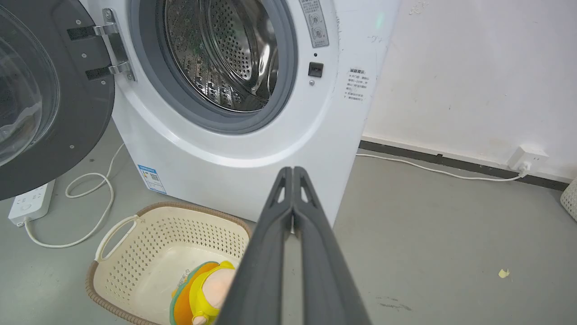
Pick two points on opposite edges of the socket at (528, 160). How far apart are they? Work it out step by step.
Real span ≈ 11.5 cm
Edges: (515, 151), (538, 168)
Apparent span = √((538 - 515)² + (168 - 151)²) = 29 px
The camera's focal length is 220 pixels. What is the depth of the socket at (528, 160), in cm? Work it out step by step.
Distance = focal length × real span / apparent span = 220 × 11.5 / 29 = 87.2 cm
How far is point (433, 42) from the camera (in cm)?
72.9
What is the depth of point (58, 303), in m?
0.51
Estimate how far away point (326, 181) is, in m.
0.50
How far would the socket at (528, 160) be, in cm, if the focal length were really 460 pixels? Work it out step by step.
Distance = focal length × real span / apparent span = 460 × 11.5 / 29 = 182.4 cm
